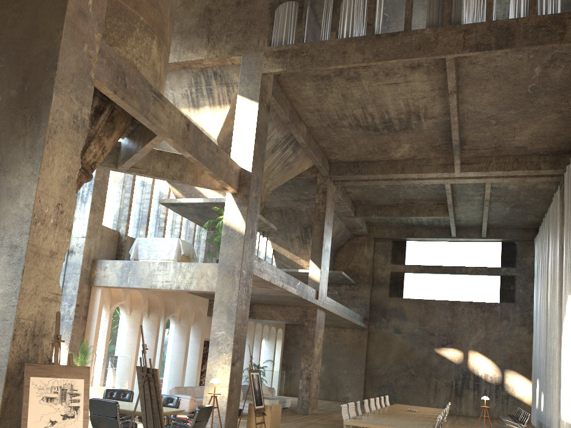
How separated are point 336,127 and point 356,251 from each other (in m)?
12.3

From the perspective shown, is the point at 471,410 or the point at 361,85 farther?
the point at 471,410

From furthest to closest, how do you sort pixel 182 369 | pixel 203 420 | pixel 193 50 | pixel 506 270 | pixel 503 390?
pixel 506 270
pixel 503 390
pixel 182 369
pixel 193 50
pixel 203 420

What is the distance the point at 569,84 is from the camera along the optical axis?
14020 millimetres

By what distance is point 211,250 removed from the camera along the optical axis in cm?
2109

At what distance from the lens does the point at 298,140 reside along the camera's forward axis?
1761 centimetres

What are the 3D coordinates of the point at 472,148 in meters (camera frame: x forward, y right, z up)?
(18.17, 6.22, 2.16)

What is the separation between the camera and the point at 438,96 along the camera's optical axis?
49.9 feet

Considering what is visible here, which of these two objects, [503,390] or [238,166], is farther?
[503,390]

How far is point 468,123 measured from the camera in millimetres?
16559

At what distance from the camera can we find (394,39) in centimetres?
1287

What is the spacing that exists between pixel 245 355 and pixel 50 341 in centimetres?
1842

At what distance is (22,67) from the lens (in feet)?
21.5

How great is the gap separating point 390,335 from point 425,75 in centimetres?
1632

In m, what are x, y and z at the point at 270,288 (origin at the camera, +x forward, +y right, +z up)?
(15.39, -0.43, -2.16)

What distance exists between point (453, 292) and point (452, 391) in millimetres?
29955

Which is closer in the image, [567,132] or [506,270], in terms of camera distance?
[567,132]

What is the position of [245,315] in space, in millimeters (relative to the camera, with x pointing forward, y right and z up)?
(12653, -966, -2440)

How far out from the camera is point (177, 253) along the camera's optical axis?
1440cm

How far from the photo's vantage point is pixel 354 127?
17.5 m

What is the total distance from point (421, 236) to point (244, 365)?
447 inches

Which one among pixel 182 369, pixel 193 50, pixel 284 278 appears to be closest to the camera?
pixel 193 50

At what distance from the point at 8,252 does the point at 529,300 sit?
81.9 ft
